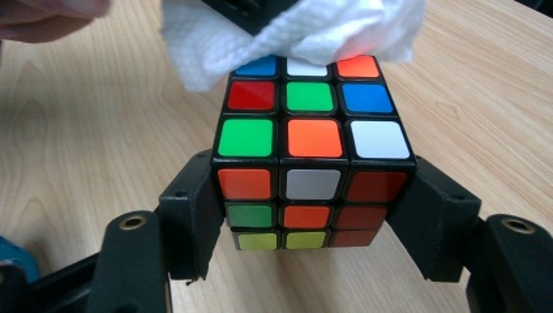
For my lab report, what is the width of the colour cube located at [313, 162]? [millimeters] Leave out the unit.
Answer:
49
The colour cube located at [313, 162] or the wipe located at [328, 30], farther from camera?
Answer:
wipe
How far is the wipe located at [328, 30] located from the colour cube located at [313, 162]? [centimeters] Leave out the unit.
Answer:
4.9
